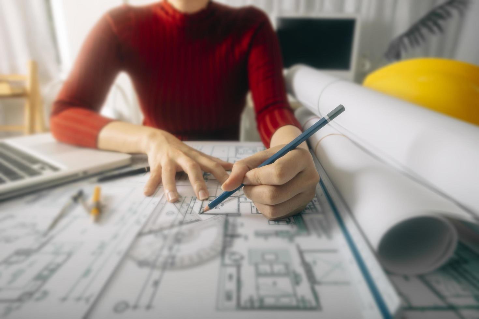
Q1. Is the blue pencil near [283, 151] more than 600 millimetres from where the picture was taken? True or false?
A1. false

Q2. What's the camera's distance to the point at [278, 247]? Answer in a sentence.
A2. From the lens, the point at [278, 247] is about 264 millimetres away.

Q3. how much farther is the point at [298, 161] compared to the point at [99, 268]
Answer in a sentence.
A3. From the camera, the point at [298, 161] is more distant than the point at [99, 268] by 61 millimetres.

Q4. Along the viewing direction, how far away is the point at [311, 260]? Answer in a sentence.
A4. The point at [311, 260] lies at roughly 250 millimetres from the camera.

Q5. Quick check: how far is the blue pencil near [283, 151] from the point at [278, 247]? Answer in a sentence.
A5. A string stretched from the blue pencil near [283, 151] to the point at [278, 247] would measure 95 millimetres.

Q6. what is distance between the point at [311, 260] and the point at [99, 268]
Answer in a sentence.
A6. Going straight from the point at [311, 260] to the point at [99, 268] covers 160 millimetres.

